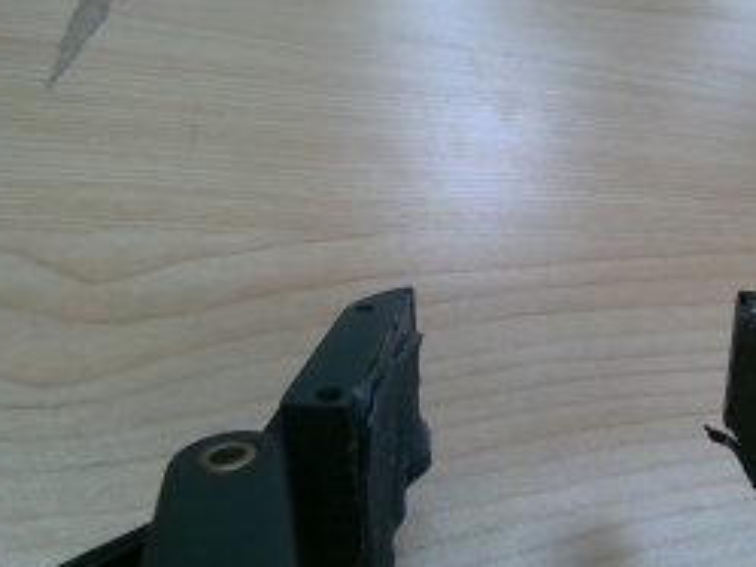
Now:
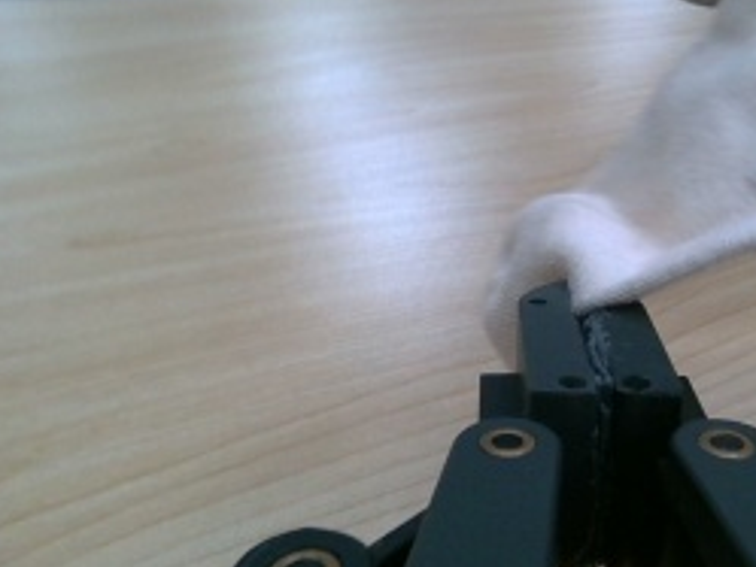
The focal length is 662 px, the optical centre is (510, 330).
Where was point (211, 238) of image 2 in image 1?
[533, 66]
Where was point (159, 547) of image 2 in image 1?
[539, 338]
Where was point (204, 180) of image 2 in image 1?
[517, 10]
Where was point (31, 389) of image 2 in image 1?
[388, 160]
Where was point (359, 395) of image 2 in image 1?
[706, 251]
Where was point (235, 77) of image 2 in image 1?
out of view
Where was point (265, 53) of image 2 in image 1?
out of view
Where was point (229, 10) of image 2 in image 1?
out of view
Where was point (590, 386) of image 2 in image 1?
on the gripper
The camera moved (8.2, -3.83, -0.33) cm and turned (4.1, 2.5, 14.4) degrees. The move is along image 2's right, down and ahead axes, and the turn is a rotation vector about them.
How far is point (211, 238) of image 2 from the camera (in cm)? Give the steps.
Same point in image 1: (533, 66)
Lens distortion: small
Without the rotation = (533, 66) rotated by (-4.1, -2.5, -14.4) degrees = (445, 125)
Parallax in x = 445 - 211 = 234 px
Pixels from centre = 445 - 510 = -65 px
Depth = (focal length * move right - pixels from centre * move ahead) / parallax = (662 * 8.2 - (-65) * (-0.33)) / 234 = (5428.4 - 21.45) / 234 = 5406.95 / 234 = 23.1 cm
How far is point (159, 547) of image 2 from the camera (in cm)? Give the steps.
Same point in image 1: (539, 338)
Lens distortion: small
Without the rotation = (539, 338) rotated by (-4.1, -2.5, -14.4) degrees = (517, 381)
Parallax in x = 517 - 159 = 358 px
Pixels from centre = 517 - 510 = 7 px
Depth = (focal length * move right - pixels from centre * move ahead) / parallax = (662 * 8.2 - 7 * (-0.33)) / 358 = (5428.4 - (-2.31)) / 358 = 5430.71 / 358 = 15.2 cm
